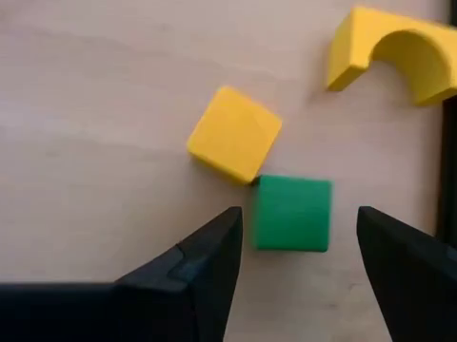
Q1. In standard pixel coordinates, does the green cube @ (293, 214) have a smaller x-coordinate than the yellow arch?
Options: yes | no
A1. yes

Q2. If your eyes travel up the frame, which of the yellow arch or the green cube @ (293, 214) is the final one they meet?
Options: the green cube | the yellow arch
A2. the yellow arch

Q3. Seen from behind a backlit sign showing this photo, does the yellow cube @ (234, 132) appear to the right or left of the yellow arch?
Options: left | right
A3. right

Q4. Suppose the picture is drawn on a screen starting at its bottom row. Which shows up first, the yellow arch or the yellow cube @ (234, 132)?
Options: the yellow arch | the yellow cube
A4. the yellow cube

